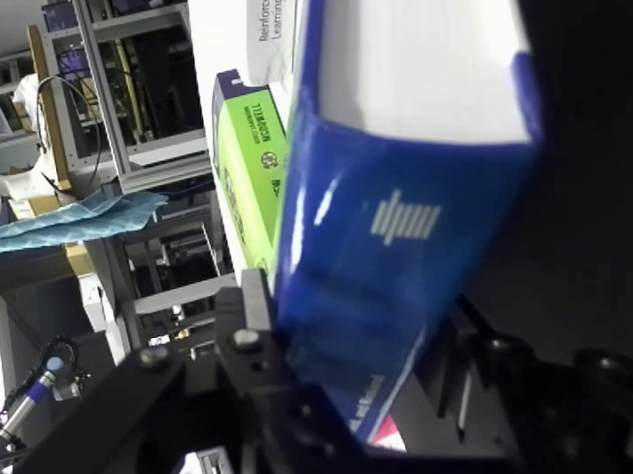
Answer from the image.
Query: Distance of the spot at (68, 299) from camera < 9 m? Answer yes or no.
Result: yes
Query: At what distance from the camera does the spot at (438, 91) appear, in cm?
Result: Looks like 10.3 cm.
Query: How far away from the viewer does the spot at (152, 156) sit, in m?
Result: The depth is 2.096 m.
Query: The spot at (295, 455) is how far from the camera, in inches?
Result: 3.4 in or so.
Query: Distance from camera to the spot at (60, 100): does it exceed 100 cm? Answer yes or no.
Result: yes
